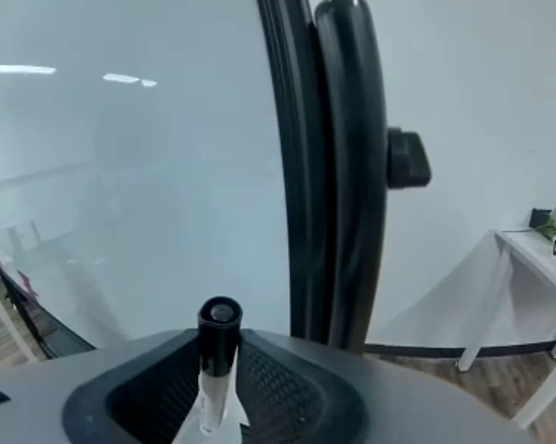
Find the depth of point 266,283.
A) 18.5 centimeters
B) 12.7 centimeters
B) 12.7 centimeters
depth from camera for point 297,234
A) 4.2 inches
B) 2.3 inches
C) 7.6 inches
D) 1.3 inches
A) 4.2 inches
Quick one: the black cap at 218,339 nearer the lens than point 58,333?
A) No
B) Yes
B) Yes
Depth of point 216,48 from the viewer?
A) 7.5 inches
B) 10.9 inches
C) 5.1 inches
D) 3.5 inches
D) 3.5 inches
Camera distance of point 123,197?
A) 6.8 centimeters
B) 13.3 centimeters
B) 13.3 centimeters
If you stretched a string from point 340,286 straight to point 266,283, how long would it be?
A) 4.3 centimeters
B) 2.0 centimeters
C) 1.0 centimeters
A) 4.3 centimeters
